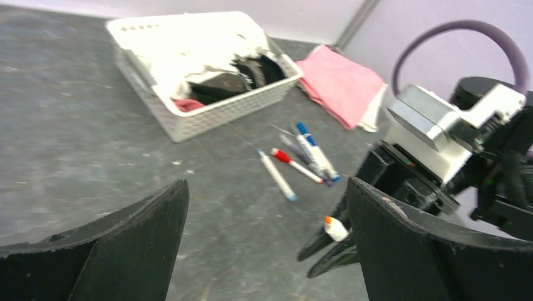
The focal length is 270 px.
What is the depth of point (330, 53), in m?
0.765
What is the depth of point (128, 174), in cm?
38.2
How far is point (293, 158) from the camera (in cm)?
52.6
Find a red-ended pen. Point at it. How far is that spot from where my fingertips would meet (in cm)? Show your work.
Where the fingertips would meet: pixel (267, 185), depth ≈ 14.9 cm
Red-ended pen: pixel (276, 153), depth ≈ 50.1 cm
Forward = object depth - fingertip depth = 50.1 - 14.9 = 35.2 cm
Right of the fingertips ≈ 1.3 cm
Down from the fingertips ≈ -1.5 cm
Straight-line distance = √(forward² + right² + down²) = √(35.2² + 1.3² + (-1.5)²) = 35.3 cm
